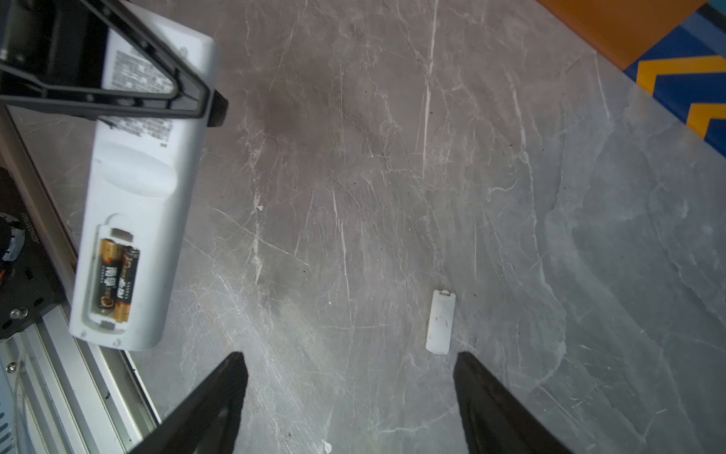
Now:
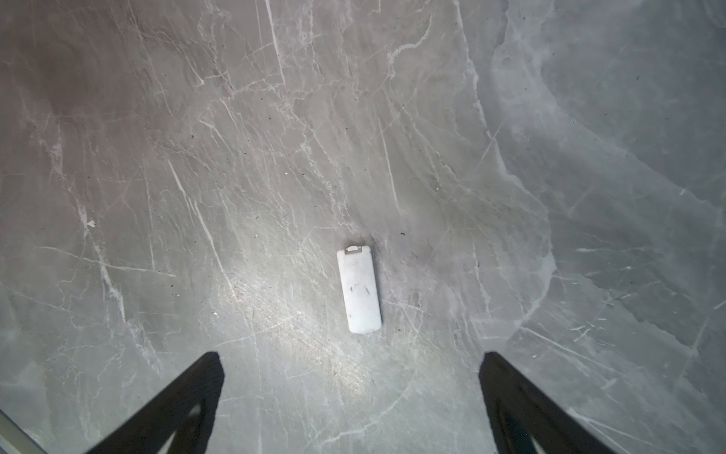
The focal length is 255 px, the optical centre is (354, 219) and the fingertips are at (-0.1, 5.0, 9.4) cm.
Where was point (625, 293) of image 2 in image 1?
[606, 384]
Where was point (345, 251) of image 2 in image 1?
[439, 292]
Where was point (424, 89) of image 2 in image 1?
[505, 215]
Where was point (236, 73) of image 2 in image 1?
[395, 160]
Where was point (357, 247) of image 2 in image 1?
[448, 292]
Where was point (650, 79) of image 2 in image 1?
[628, 260]
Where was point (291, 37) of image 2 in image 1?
[434, 155]
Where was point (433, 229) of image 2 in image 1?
[494, 299]
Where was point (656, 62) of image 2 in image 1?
[631, 252]
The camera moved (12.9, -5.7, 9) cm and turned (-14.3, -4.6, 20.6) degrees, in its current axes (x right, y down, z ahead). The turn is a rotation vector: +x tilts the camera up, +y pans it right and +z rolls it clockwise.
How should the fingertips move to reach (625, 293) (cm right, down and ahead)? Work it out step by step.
In image 1: (606, 384)
Lens distortion: small, but non-square pixels can throw off triangulation
Depth ≈ 17.0 cm
Right of the camera ≈ 18.2 cm
Down from the camera ≈ 4.6 cm
Offset = (right, down, depth) − fingertips = (18.2, 4.6, 17.0) − (-0.1, 5.0, 9.4) = (18.3, -0.4, 7.6) cm
If I closed now, would that point be between the fingertips? no
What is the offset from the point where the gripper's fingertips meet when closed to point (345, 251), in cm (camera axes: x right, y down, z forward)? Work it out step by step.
In image 1: (439, 292)
Lens distortion: small
Corrected for the turn = (439, 292) rotated by (14.3, 4.6, -20.6) degrees = (469, 191)
Shift in x = 469 − 345 = 124 px
Pixels from centre = 469 − 354 = 115 px
Depth = (focal length × move right − pixels from centre × move ahead) ÷ shift = (255 × 12.9 − 115 × 9) ÷ 124 = (3289.5 − 1035) ÷ 124 = 2254.5 ÷ 124 = 18.2 cm
Right of the camera ≈ -0.6 cm
Down from the camera ≈ 2.1 cm
Offset = (right, down, depth) − fingertips = (-0.6, 2.1, 18.2) − (-0.1, 5.0, 9.4) = (-0.5, -2.9, 8.8) cm
If I closed now, would that point be between the fingertips? no
